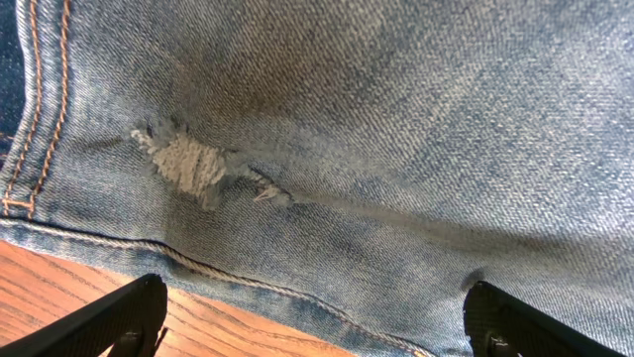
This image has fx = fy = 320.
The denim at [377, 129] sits 7.6 cm from the camera.
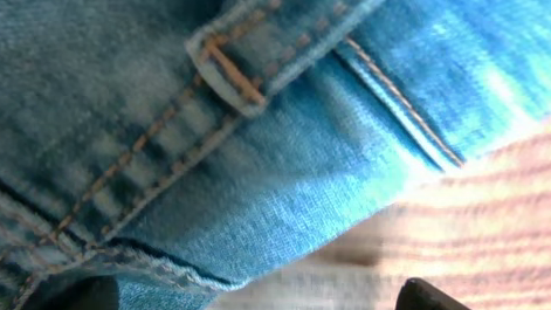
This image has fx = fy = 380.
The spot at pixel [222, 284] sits 9.4 cm from the camera.
